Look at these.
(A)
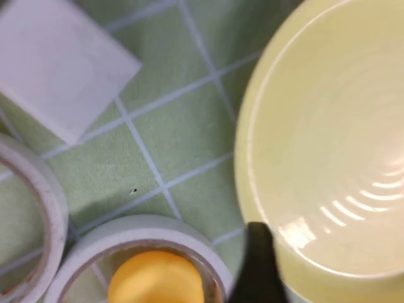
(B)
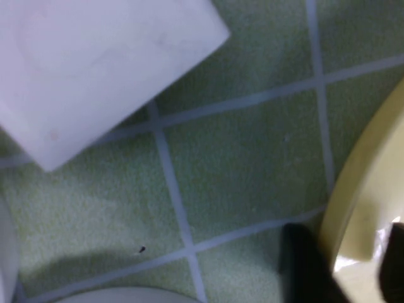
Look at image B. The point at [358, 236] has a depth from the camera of 0.12m.
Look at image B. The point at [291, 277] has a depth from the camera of 0.08m.
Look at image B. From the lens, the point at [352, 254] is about 0.12m away.
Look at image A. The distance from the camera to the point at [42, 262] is 0.18m.
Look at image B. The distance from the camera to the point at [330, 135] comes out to 0.12m.
